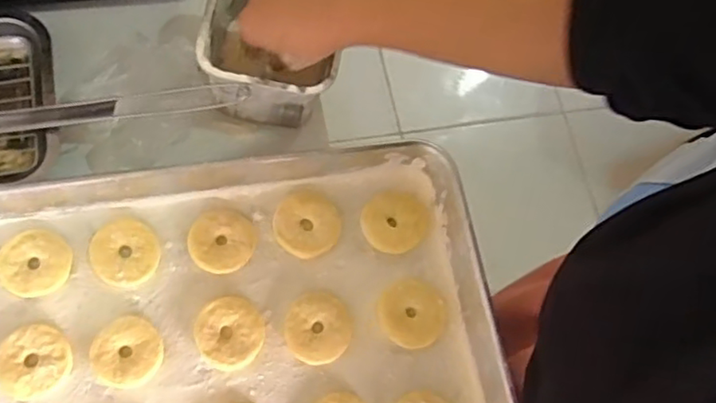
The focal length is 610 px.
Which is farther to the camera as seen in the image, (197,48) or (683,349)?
(197,48)

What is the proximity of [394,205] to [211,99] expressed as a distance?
19.1 centimetres

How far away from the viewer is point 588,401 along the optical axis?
242 millimetres

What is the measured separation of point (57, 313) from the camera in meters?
0.483

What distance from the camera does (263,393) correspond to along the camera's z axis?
49.4cm

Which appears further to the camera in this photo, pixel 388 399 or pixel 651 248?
pixel 388 399

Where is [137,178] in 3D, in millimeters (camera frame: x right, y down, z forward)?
(-190, -20, 503)

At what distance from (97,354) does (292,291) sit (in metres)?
0.176

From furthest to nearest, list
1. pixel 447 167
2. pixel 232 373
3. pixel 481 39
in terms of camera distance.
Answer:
pixel 447 167, pixel 232 373, pixel 481 39

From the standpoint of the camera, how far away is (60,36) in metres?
0.591

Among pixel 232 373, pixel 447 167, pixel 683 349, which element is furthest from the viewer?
pixel 447 167

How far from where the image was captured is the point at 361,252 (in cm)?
55.9

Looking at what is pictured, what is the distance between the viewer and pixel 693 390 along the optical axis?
8.35 inches

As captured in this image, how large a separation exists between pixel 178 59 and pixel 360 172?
0.199 metres

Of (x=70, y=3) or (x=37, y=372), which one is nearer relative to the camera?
(x=37, y=372)

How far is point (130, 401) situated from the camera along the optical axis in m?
0.467

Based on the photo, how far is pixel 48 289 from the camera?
481 millimetres

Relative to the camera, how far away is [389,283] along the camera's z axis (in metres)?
0.553

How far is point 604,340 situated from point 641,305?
19mm

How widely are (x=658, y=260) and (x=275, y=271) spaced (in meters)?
0.361

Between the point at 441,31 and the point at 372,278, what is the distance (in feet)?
0.725

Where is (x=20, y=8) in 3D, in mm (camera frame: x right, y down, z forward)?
(-332, -189, 570)

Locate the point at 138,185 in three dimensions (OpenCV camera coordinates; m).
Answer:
(-0.192, -0.014, 0.508)
